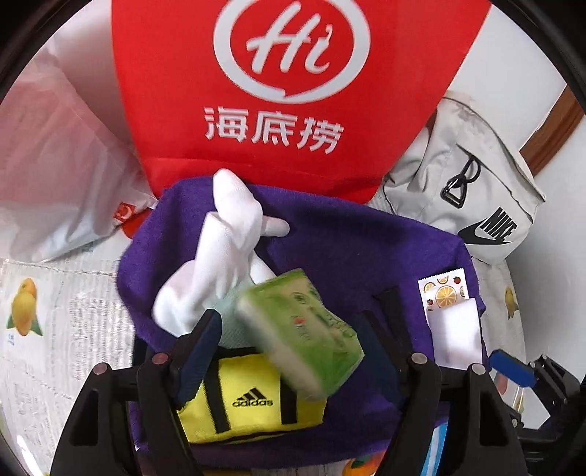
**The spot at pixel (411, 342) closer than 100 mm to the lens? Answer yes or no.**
no

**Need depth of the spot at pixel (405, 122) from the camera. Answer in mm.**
Maybe 127 mm.

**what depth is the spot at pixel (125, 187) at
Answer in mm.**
Somewhere near 168 mm.

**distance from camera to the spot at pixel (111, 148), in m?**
Estimated at 0.131 m.

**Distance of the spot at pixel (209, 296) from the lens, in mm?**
124 mm, roughly.

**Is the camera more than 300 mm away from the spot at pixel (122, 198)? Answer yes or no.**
no

